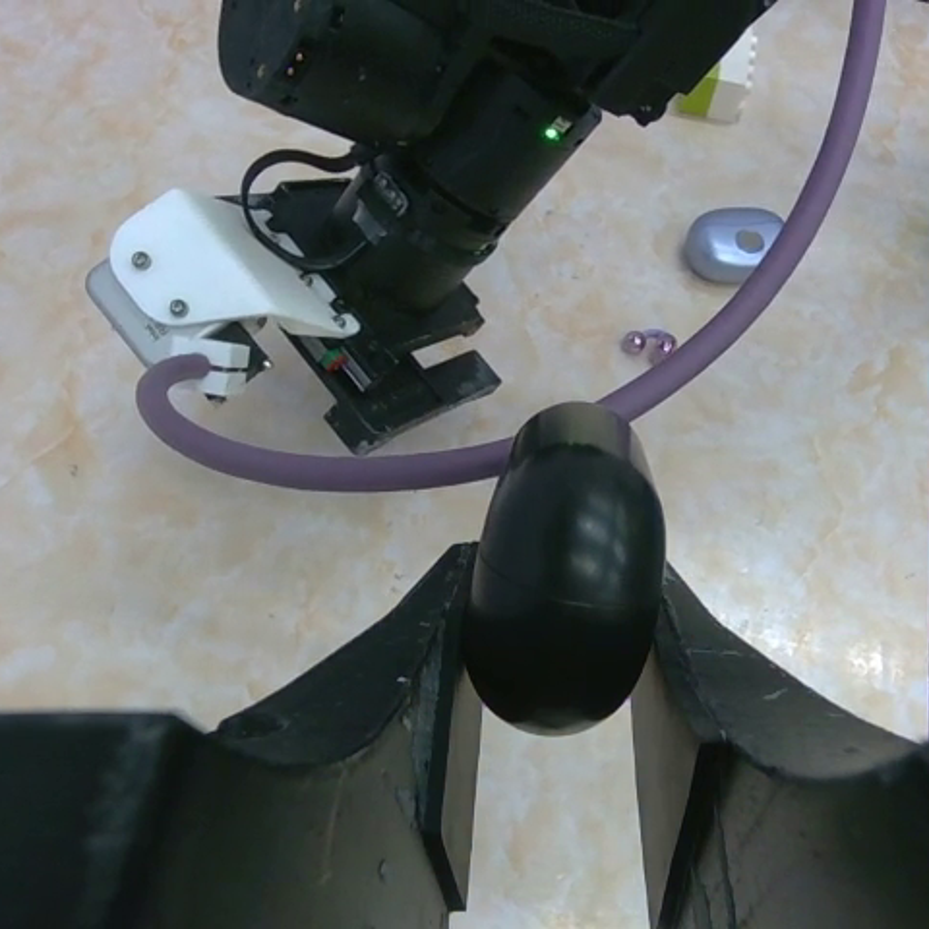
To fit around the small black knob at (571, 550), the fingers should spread 2.4cm.
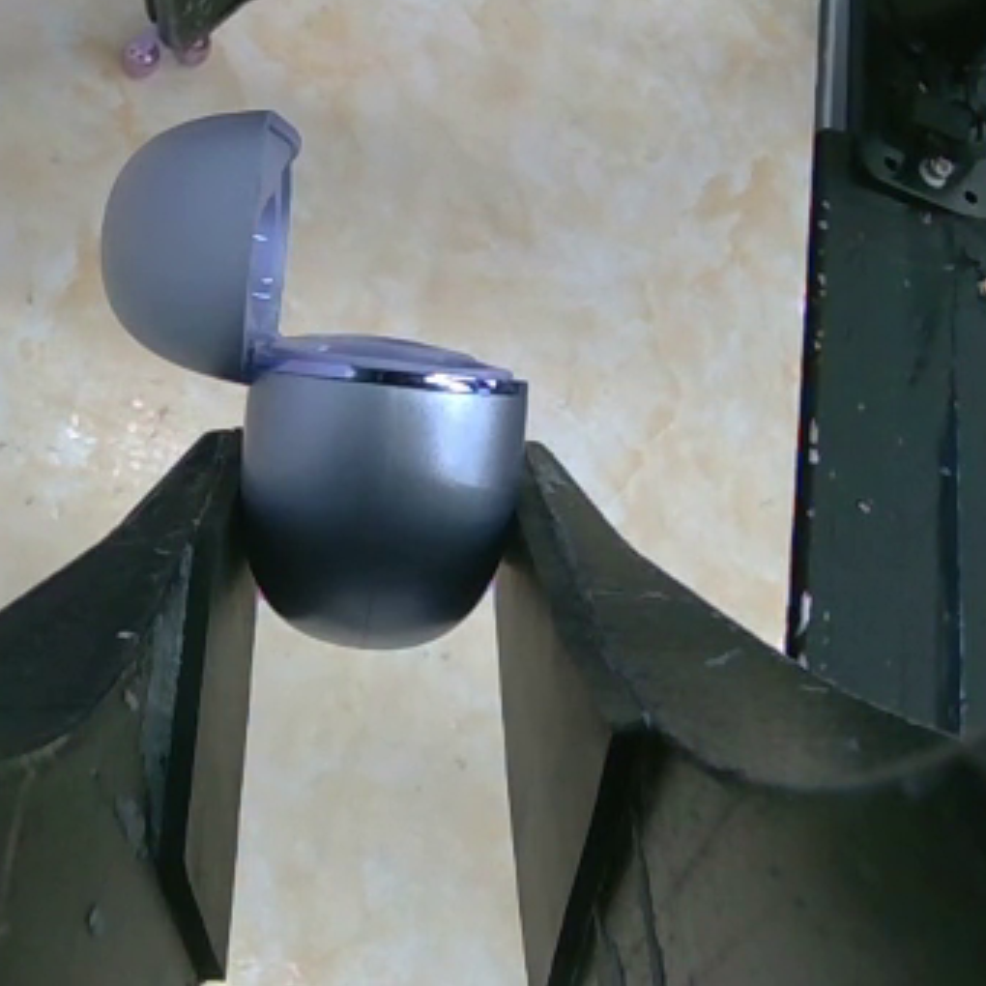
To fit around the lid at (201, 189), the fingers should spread 1.8cm.
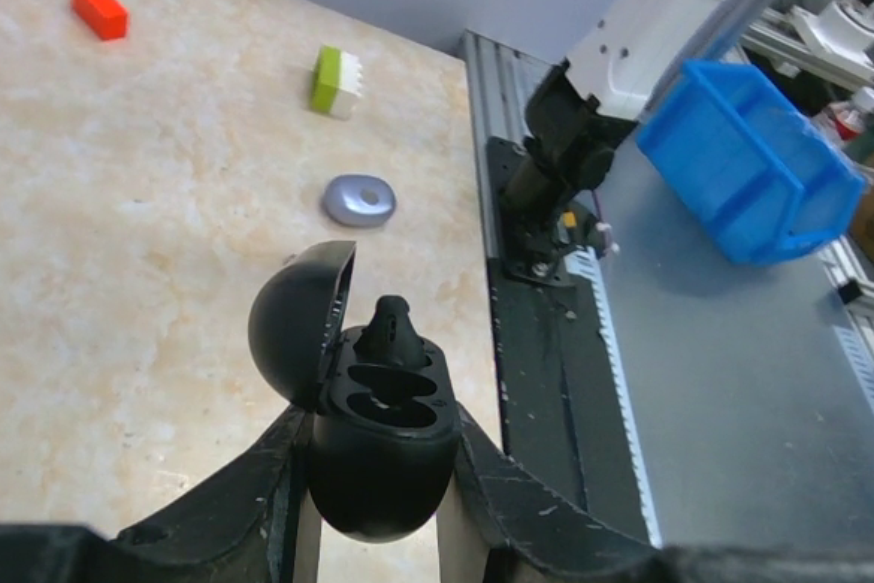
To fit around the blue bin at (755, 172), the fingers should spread 24.9cm.
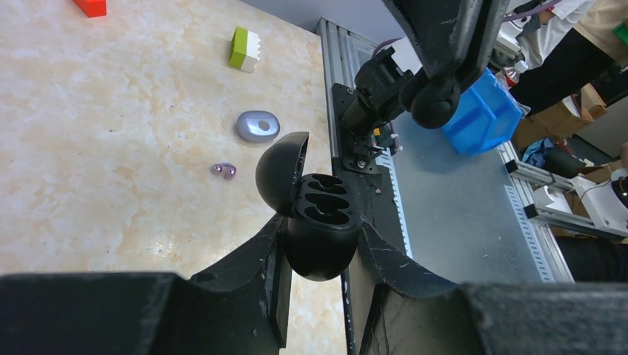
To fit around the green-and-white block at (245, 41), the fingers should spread 4.6cm.
